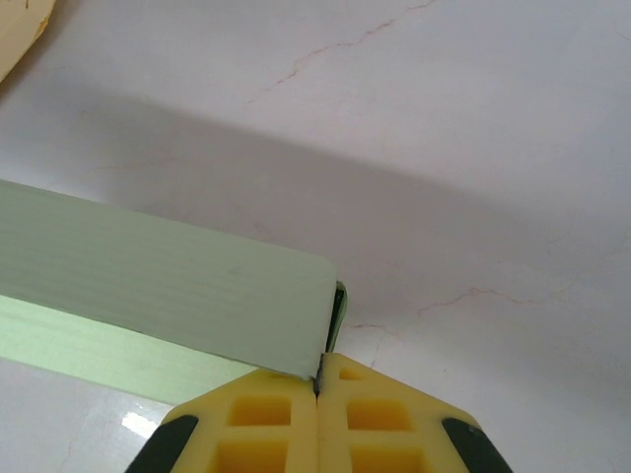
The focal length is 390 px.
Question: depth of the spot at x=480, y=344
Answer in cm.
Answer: about 18.7cm

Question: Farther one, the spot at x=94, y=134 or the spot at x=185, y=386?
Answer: the spot at x=94, y=134

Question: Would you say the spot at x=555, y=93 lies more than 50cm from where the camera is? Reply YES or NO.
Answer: NO

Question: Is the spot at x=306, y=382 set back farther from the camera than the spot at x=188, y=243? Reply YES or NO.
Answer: NO

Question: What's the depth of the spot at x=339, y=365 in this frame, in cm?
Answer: about 8.4cm

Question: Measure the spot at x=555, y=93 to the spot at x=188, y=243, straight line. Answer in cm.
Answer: about 21.1cm

